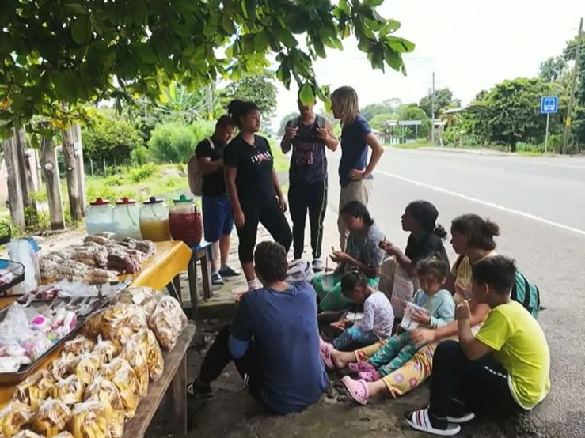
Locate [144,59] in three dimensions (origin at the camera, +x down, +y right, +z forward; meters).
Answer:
(-0.89, -0.83, 2.76)

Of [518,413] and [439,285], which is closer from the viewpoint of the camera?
[518,413]

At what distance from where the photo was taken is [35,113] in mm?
3945

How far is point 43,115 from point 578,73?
114 ft

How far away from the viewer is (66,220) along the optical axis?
9833mm

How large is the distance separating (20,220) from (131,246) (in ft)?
21.5

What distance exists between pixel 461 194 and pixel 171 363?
10649mm

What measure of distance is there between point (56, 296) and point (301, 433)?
1473 mm

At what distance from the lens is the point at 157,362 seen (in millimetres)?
2162

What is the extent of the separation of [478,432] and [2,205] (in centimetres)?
1363

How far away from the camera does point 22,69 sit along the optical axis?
359cm

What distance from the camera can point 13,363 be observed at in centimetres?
185

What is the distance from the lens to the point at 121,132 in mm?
21777

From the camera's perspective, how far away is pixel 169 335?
7.78 ft

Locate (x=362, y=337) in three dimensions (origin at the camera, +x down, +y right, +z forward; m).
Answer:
(0.84, 0.50, 3.51)

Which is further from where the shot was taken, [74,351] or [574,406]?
[574,406]

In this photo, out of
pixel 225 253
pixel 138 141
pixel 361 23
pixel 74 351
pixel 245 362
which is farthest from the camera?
pixel 138 141

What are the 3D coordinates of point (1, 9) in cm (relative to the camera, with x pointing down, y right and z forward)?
(-124, -171, 290)

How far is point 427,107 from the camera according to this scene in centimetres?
6579

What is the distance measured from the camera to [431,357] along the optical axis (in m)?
3.10

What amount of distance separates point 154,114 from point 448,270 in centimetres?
2523

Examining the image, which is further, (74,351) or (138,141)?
(138,141)

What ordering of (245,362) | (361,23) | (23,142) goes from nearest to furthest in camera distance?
(361,23)
(245,362)
(23,142)
